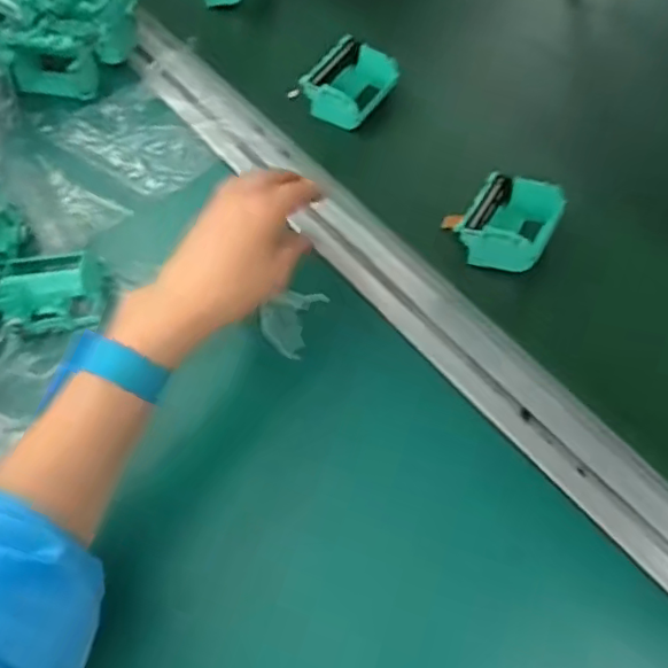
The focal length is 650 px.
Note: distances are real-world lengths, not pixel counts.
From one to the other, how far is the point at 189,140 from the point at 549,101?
0.402 m

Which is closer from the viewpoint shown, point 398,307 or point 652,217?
point 398,307

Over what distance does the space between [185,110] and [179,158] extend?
50 millimetres

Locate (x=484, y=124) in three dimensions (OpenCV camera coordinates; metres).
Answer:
(0.176, -0.244, 0.757)

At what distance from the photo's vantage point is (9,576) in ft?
1.033

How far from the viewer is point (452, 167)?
0.780m

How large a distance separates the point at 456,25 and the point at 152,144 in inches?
14.74

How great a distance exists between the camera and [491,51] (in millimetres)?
727

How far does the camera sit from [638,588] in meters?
0.411

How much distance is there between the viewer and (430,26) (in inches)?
28.92

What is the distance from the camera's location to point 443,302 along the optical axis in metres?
0.499

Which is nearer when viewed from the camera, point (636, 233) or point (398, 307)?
point (398, 307)

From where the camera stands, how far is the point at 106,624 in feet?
1.479

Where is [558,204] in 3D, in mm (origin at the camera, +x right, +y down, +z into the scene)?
(169, -97, 490)

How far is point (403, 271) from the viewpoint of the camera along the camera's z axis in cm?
51.1

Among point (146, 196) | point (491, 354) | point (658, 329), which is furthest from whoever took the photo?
point (658, 329)

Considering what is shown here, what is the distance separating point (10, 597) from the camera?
31.6cm

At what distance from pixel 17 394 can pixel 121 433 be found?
0.160 meters

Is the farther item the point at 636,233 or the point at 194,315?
the point at 636,233

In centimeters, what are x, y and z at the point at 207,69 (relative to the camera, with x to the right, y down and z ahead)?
(-11.6, -24.2, 59.5)

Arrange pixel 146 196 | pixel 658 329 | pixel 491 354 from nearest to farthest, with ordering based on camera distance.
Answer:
pixel 491 354
pixel 146 196
pixel 658 329

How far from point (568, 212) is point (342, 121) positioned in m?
0.316

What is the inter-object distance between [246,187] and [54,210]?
21.3 cm
